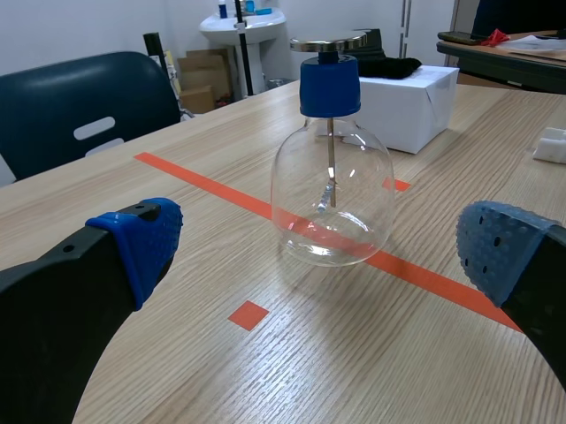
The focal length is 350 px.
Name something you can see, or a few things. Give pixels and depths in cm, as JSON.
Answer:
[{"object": "electroscope", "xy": [332, 172], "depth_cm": 21.5}]

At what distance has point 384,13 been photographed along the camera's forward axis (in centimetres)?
234.5

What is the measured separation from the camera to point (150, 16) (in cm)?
211.6

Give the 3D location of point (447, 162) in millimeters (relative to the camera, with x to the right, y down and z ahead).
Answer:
(184, -63, 393)

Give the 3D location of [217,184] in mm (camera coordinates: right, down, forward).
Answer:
(-78, -39, 396)

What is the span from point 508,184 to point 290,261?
0.240 m

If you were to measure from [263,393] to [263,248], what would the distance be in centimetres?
12.5

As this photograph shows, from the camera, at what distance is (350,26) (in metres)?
2.431

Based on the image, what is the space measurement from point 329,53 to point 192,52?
257.1 centimetres

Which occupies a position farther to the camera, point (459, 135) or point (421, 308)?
point (459, 135)

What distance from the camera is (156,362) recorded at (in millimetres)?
209

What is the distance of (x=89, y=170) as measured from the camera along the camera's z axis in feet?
1.503

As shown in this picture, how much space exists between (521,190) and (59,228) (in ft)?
1.498

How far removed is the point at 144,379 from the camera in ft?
0.657

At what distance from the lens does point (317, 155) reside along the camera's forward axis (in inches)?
8.54

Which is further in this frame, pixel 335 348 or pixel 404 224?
pixel 404 224

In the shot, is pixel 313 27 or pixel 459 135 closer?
pixel 459 135

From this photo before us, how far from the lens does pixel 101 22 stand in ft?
6.172
